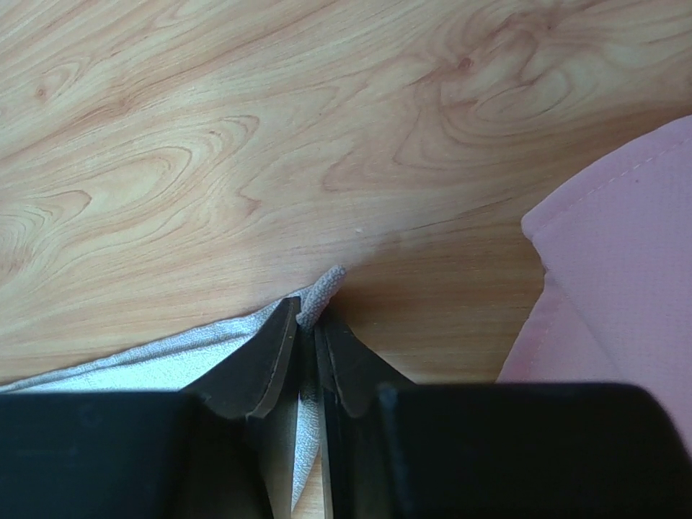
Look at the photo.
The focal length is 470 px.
**Question:** How big is the gap between the gripper tips and the pink garment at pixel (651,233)? In cm, please. Round it.
**Answer:** about 9 cm

